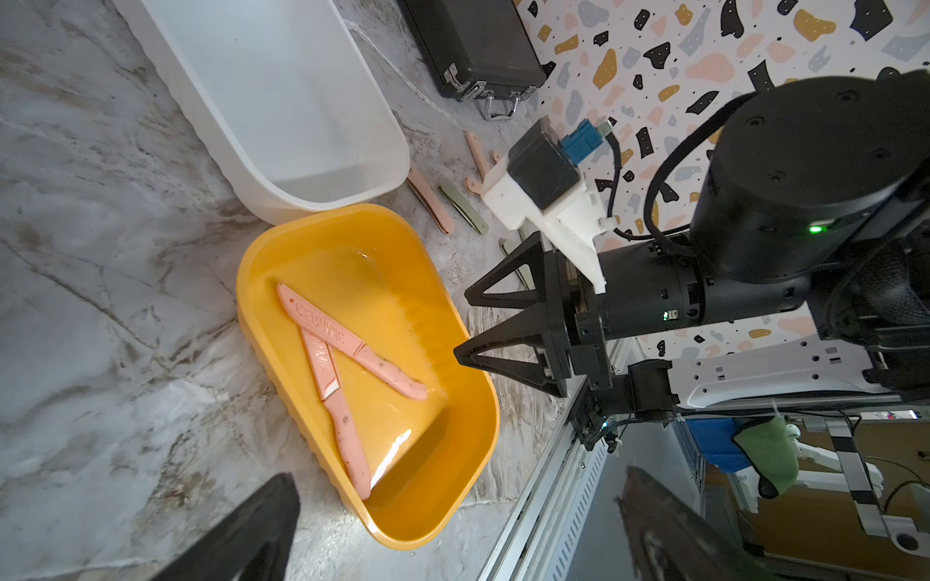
Suppose someone pokes the white tub @ (259, 65) so it slides right in the picture; does it go away from the centre or toward the centre of the frame?

toward the centre

Were the photo reflected across its horizontal midline, where would the white tub @ (259, 65) end up, left or right?

left

